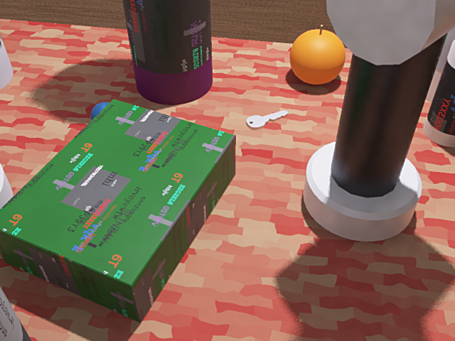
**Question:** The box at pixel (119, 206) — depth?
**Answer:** About 37.9 cm from the camera.

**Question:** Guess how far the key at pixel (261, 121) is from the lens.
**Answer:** 52.3 cm.

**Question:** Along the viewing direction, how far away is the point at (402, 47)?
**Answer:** About 29.0 cm.

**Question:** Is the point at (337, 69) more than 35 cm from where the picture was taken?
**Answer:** yes

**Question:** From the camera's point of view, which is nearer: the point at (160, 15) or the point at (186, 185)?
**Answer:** The point at (186, 185) is nearer the lens.

